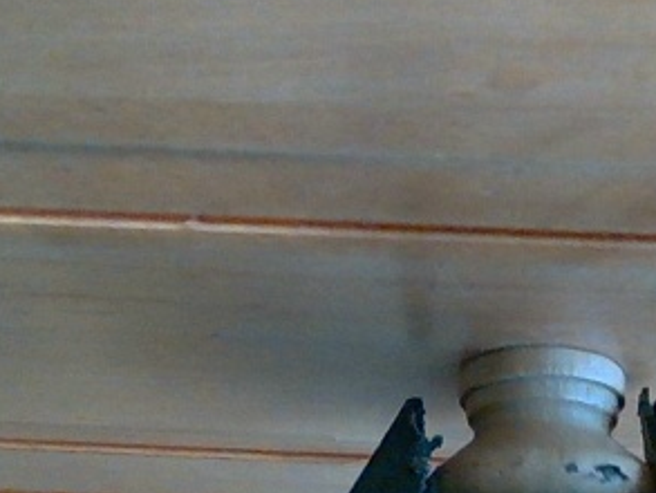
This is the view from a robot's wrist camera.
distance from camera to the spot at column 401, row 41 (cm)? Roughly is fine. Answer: That's 5 centimetres.
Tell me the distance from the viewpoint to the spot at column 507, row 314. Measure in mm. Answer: Its depth is about 82 millimetres.
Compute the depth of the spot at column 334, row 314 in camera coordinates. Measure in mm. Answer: The camera is 84 millimetres from the spot at column 334, row 314.
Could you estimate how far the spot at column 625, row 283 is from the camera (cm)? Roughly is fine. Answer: The depth is 7 centimetres.
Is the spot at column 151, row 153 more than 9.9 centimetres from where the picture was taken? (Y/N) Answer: N
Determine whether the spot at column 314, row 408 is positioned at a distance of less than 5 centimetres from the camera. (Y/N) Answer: N
